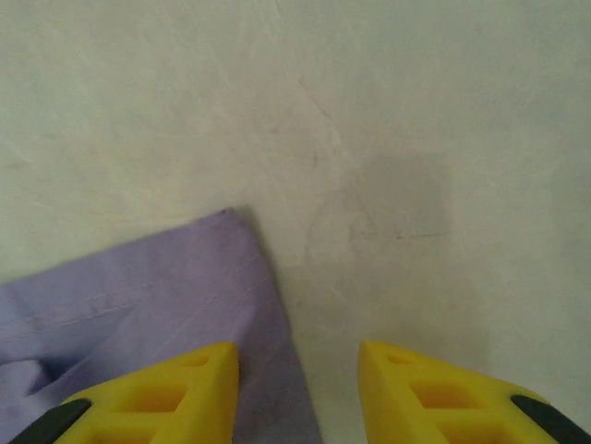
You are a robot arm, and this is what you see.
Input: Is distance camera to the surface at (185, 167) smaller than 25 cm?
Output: yes
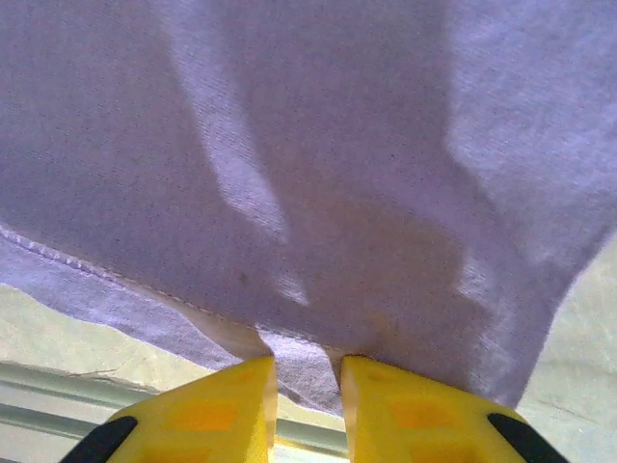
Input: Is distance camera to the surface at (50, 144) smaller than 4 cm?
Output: no
